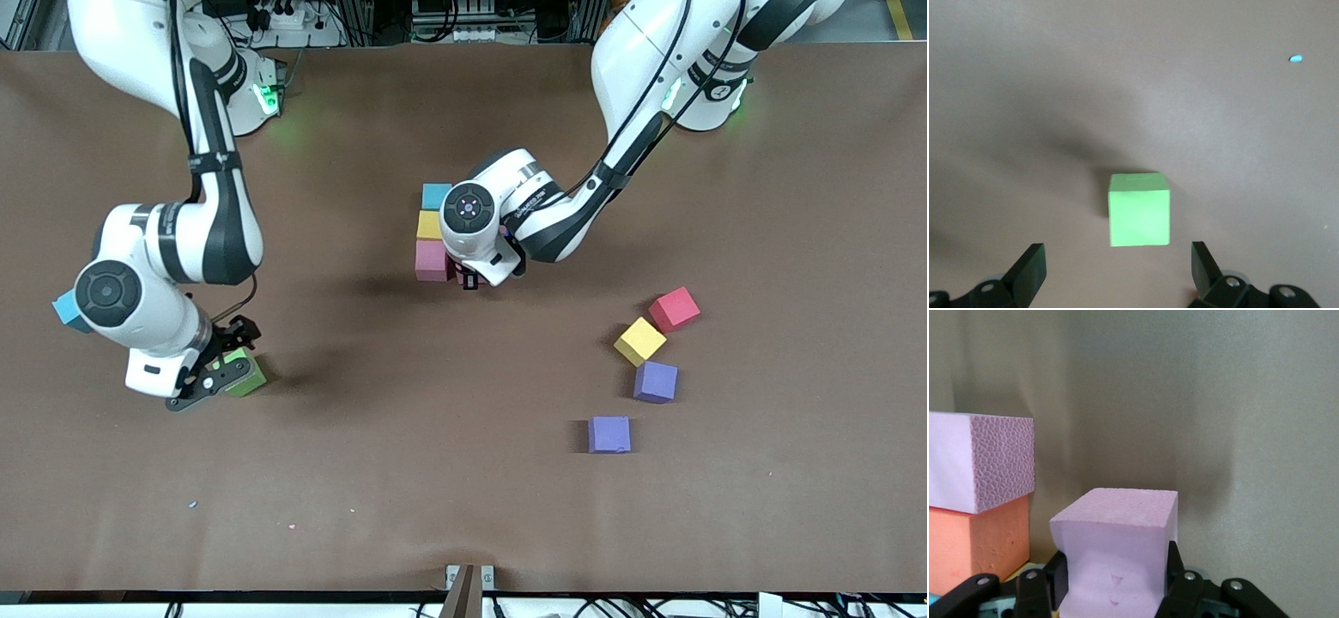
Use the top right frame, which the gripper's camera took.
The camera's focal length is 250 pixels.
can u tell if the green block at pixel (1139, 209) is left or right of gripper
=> Right
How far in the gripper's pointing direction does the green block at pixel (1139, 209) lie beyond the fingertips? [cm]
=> 8.6 centimeters
